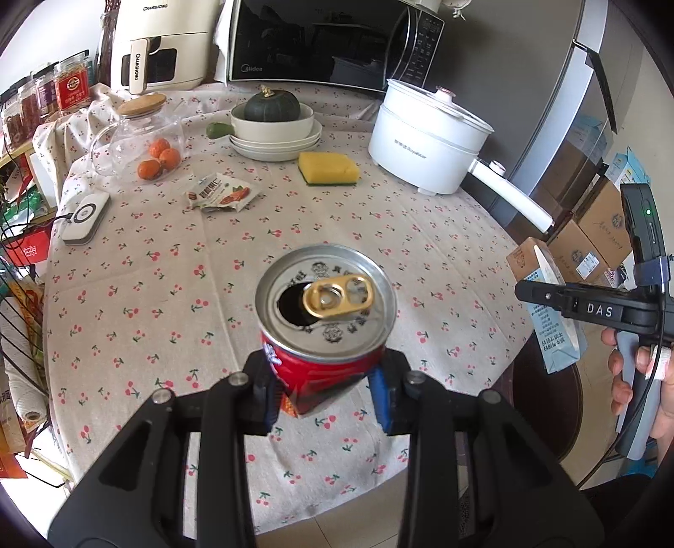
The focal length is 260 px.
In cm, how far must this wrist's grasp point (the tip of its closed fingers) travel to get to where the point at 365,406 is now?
12.2

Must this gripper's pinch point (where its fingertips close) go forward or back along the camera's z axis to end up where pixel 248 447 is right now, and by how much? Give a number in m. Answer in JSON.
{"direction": "forward", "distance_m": 0.030}

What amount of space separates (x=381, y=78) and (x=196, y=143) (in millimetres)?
422

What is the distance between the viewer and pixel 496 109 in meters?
0.47

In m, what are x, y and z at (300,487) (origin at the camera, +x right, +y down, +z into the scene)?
(-0.019, 0.173, 0.146)

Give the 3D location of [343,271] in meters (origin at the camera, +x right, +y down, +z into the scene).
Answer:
(0.006, 0.002, 0.093)

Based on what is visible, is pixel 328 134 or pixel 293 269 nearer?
pixel 293 269

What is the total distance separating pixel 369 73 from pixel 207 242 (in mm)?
490

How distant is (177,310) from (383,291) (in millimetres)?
214

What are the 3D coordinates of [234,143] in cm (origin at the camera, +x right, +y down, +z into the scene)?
(-15.7, -20.7, 39.0)

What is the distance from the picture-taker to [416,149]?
1.315 feet

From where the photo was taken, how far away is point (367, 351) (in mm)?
73

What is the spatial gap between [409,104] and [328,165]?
0.18m

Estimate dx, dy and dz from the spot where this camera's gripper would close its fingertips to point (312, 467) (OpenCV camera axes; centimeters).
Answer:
(-1.0, 12.5, 2.8)

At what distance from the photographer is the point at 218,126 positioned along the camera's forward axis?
13.99 inches

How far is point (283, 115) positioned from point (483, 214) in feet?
1.47

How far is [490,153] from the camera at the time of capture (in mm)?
539

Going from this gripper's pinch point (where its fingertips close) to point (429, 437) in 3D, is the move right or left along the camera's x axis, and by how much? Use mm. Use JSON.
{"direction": "right", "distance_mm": 26}

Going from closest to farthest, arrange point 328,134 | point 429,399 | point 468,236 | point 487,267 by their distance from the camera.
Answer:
point 429,399 → point 487,267 → point 468,236 → point 328,134

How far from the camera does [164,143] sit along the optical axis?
359 millimetres

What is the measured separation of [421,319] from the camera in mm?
265

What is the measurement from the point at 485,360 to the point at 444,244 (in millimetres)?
190

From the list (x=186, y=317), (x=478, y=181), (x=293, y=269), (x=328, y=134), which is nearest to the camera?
(x=293, y=269)

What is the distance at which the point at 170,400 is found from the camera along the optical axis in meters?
0.06

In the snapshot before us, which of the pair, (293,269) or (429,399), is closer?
(429,399)

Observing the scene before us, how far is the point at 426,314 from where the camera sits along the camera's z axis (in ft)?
0.89

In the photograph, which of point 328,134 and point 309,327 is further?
point 328,134
